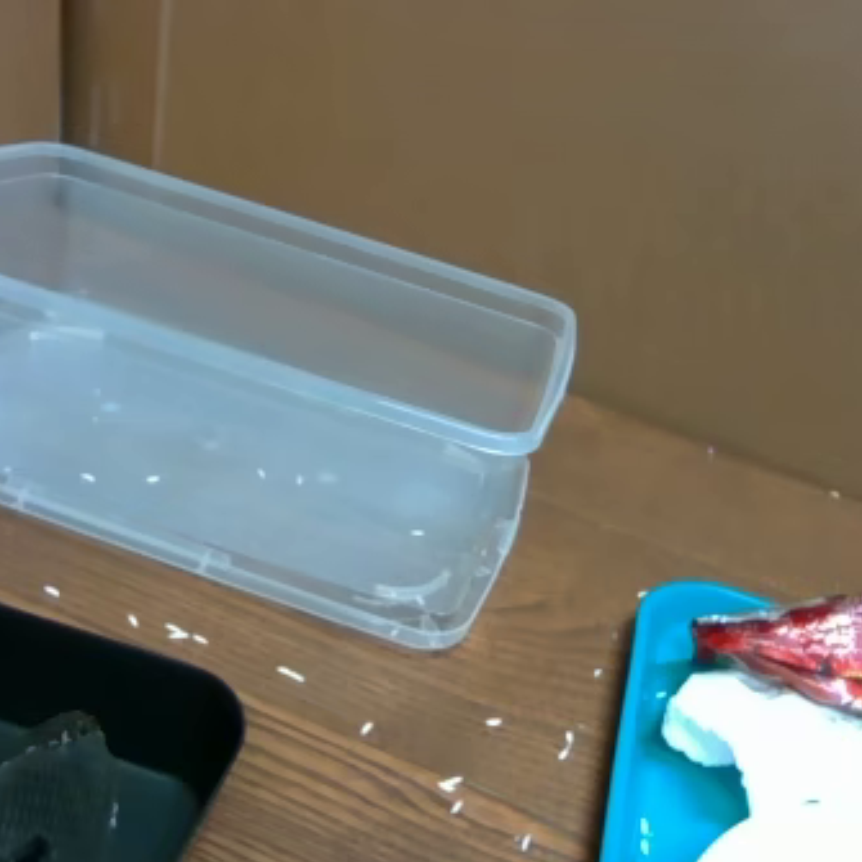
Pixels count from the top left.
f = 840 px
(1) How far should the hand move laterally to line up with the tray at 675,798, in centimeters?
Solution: From here, 6.2 centimeters right.
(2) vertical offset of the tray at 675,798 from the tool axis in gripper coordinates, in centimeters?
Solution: Move the gripper 18.1 centimeters down.
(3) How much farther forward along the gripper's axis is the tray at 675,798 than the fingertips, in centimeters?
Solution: 15.8 centimeters more.
